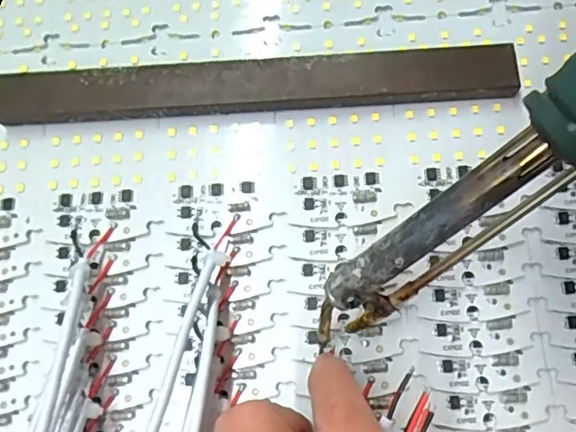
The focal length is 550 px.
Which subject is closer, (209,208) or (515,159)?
(515,159)

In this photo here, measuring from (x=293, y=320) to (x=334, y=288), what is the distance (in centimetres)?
4.0

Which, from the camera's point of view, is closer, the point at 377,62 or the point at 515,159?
the point at 515,159

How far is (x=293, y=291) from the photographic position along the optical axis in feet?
0.718

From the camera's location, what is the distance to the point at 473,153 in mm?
219

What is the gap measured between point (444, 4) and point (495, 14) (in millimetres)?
23

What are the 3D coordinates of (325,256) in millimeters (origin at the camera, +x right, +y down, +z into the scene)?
(15, 16, 218)

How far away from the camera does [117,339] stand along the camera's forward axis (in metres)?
0.222

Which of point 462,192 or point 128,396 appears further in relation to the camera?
point 128,396

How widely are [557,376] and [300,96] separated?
0.148m

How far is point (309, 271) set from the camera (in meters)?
0.219

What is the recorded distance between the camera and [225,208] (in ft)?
0.736

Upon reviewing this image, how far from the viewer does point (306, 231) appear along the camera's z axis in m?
0.220

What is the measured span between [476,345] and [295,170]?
0.099 m

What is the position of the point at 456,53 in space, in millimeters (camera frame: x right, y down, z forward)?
(69, -67, 222)

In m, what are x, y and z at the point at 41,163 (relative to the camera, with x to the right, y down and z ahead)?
(-0.104, -0.022, 0.239)

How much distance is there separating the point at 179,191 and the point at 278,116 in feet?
0.170

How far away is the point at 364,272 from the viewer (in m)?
0.178

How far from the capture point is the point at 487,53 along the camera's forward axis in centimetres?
22.1

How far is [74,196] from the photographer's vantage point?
23.3 cm

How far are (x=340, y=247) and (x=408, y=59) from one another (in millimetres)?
83
